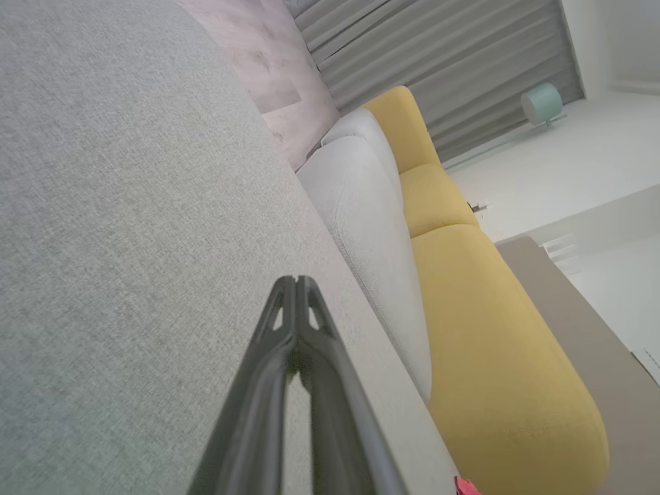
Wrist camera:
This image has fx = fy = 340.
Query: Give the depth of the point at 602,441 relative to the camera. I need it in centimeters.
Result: 75.0
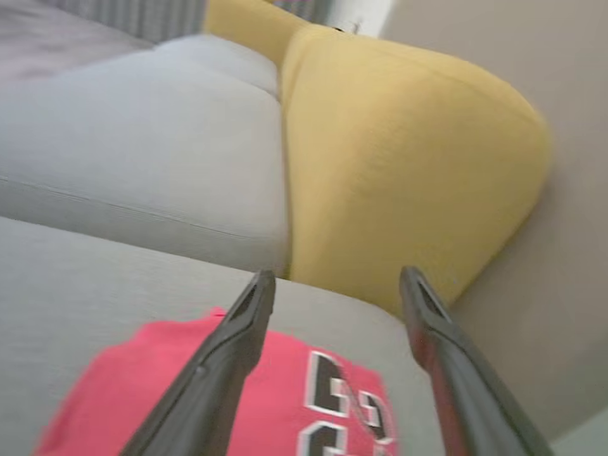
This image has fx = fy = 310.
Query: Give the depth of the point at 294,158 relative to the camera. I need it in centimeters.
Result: 82.6
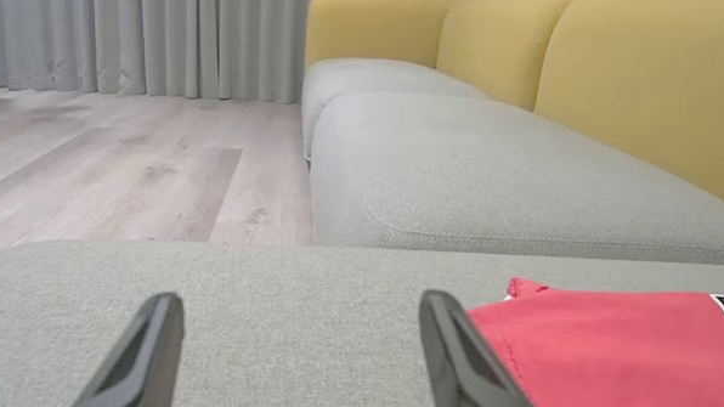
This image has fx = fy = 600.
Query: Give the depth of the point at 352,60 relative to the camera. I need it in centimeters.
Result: 271.7
